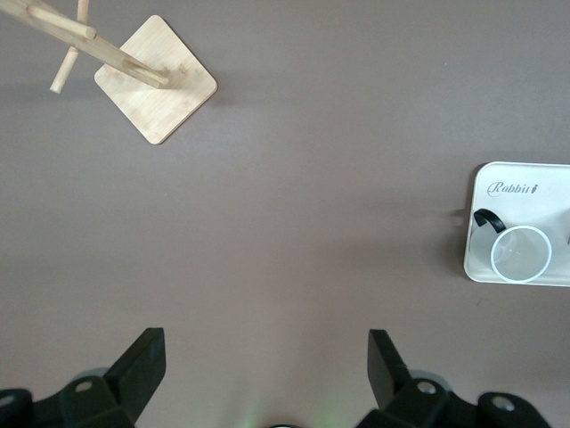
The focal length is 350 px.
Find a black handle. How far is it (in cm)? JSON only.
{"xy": [484, 216], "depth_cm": 57.6}
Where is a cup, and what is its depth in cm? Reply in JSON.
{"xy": [517, 251], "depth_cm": 62.4}
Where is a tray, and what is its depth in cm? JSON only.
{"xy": [525, 193], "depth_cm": 61.5}
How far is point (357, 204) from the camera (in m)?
0.633
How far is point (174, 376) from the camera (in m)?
0.700
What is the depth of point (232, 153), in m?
0.626
